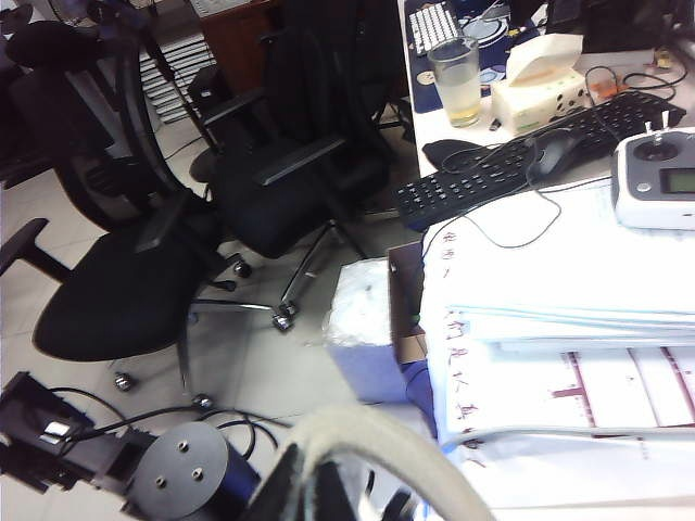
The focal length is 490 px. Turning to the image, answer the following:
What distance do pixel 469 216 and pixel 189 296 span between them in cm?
101.6

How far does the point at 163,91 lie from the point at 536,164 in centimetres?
282.0

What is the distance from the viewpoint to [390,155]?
1532 millimetres

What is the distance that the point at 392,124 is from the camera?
2.087 metres

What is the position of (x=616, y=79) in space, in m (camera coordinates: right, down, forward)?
(0.463, -0.316, 0.876)

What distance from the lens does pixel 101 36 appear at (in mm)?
1499

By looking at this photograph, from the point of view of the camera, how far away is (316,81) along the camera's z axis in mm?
1408

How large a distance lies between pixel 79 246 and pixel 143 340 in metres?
1.460

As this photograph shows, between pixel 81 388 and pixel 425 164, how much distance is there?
165.5 cm

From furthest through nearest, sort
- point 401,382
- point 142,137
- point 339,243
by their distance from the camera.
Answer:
point 339,243 > point 142,137 > point 401,382

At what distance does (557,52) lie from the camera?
2.735 ft

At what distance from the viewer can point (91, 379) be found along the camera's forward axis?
1906 millimetres

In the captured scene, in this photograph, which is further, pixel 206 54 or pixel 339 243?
pixel 206 54

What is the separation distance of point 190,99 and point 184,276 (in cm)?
173.4

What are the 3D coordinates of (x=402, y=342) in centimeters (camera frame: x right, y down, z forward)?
(12.0, 20.6, 121.4)

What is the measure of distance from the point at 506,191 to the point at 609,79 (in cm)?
33.3

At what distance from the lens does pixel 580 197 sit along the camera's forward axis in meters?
0.627

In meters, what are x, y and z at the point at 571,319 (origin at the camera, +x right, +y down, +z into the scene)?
(0.230, 0.064, 0.523)

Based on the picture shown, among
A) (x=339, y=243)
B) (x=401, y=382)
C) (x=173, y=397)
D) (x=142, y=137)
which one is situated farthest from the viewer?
(x=339, y=243)

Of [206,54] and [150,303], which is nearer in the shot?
[150,303]

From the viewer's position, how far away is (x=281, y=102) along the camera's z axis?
1643mm

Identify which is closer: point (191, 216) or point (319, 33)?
point (319, 33)

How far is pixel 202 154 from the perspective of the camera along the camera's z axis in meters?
2.825
